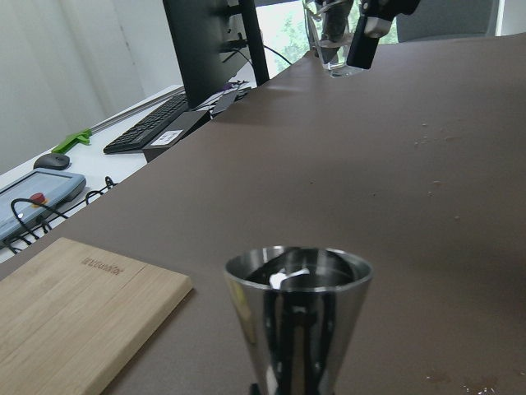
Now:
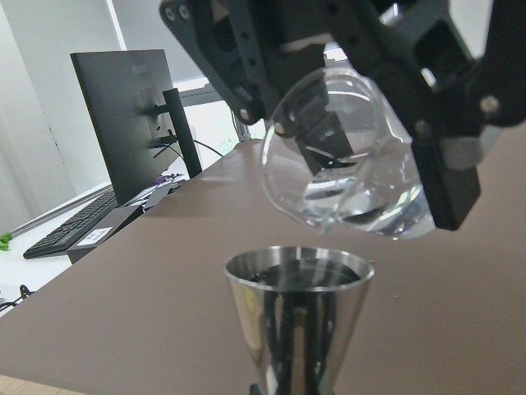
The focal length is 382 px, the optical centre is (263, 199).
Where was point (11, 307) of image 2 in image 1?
[98, 195]
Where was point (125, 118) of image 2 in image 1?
[197, 19]
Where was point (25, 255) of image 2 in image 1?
[104, 151]
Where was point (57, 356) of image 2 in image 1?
[140, 237]
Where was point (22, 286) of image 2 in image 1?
[107, 178]
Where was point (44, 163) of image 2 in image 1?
[117, 63]
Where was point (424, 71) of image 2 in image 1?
out of view
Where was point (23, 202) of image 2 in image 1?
[98, 101]
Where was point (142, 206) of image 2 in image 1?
[210, 112]
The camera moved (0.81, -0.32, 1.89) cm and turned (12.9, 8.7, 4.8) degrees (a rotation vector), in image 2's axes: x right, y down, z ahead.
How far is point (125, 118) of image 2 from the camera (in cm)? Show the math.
Same point in image 1: (197, 19)
Lens distortion: small
Corrected for the turn = (197, 19) rotated by (-12.9, -8.7, -4.8) degrees = (131, 119)
Disparity in x = 131 - 125 = 6 px, too small to triangulate
Estimated depth ≈ 87.9 cm
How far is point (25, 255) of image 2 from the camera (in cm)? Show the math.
Same point in image 1: (104, 151)
Lens distortion: small
Corrected for the turn = (104, 151) rotated by (-12.9, -8.7, -4.8) degrees = (30, 254)
Disparity in x = 30 - 25 = 5 px, too small to triangulate
Estimated depth ≈ 100.3 cm
